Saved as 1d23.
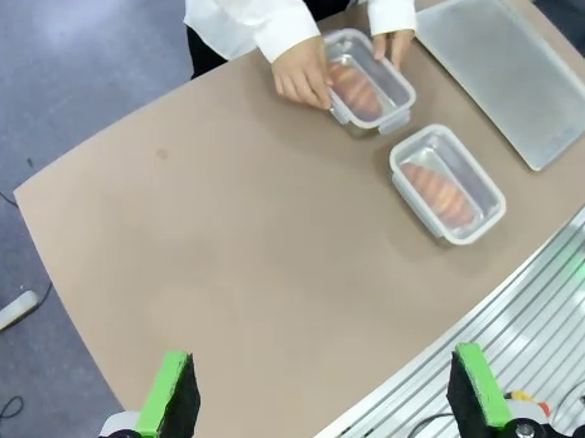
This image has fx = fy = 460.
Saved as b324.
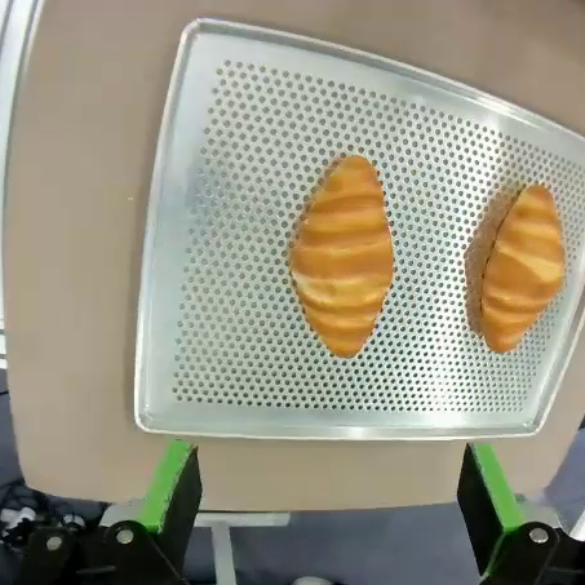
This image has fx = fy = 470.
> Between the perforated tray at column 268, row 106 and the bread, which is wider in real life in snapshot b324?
The perforated tray.
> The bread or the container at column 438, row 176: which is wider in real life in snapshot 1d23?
The container.
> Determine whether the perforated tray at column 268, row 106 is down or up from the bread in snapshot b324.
Up.
